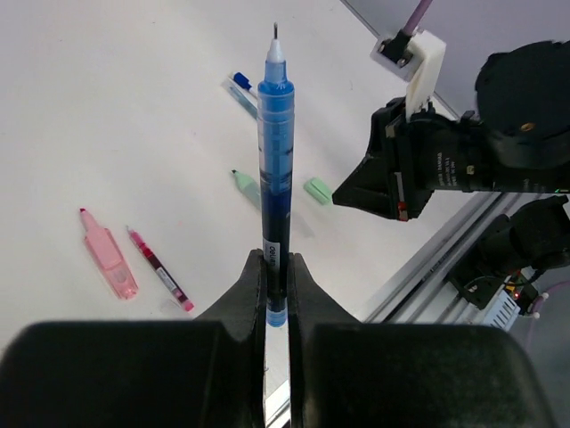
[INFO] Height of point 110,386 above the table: 36.6 cm.
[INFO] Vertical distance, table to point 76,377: 36.5 cm.
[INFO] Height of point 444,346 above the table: 37.2 cm.
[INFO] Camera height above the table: 40.3 cm.
